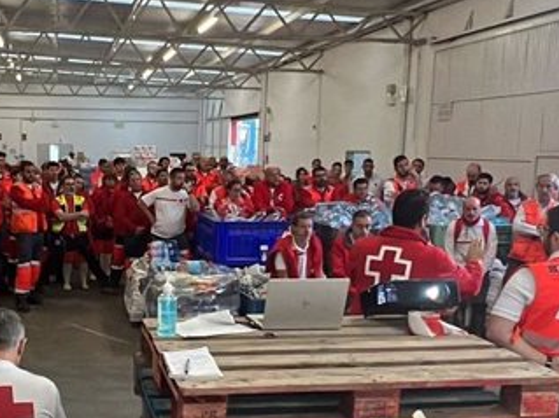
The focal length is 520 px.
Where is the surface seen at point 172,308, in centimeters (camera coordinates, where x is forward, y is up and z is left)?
(241, -46, 50)

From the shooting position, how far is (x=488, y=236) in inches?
236

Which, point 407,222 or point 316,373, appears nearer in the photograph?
point 316,373

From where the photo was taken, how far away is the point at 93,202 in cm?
712

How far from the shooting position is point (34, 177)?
6391 millimetres

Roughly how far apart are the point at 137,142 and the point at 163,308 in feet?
82.7

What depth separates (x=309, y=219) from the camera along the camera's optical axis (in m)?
4.89

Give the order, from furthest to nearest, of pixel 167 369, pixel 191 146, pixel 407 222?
pixel 191 146, pixel 407 222, pixel 167 369

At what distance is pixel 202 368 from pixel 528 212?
5.80m

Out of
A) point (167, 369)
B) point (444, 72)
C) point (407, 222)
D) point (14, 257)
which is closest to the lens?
point (167, 369)

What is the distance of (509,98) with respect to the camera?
9522 millimetres

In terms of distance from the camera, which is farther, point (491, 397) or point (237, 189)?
point (237, 189)

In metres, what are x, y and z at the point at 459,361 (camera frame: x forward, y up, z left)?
(2.48, -0.63, -0.71)

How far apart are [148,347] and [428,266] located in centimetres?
169

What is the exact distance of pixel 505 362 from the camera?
2.53m

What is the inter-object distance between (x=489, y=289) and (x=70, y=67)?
16581 mm

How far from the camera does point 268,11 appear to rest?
41.0 feet

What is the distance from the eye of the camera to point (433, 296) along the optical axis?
2.84m

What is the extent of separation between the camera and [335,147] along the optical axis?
1518 centimetres

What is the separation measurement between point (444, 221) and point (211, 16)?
7999 millimetres

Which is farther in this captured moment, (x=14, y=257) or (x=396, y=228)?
(x=14, y=257)

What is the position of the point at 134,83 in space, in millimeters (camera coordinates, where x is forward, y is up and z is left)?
(22661, 5756, 6631)

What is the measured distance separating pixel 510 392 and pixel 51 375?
356 cm
